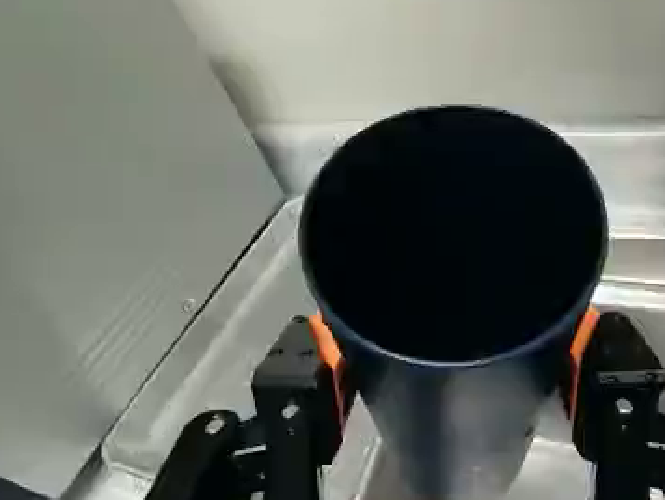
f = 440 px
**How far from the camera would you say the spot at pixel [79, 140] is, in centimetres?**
38.5 centimetres

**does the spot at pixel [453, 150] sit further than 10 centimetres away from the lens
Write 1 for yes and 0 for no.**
1

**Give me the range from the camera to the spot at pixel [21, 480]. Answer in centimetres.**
38.0 centimetres

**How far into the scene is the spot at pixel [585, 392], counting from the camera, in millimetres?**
118 millimetres

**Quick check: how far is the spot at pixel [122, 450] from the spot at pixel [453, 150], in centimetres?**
40.4 centimetres

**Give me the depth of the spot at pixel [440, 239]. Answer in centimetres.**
15.3 centimetres

